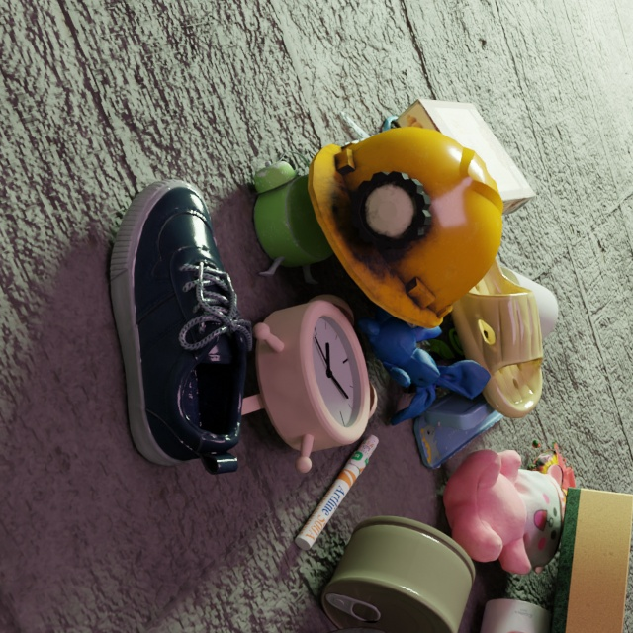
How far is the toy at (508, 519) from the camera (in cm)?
106.6
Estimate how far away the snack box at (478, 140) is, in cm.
106.3
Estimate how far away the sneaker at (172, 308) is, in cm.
69.8
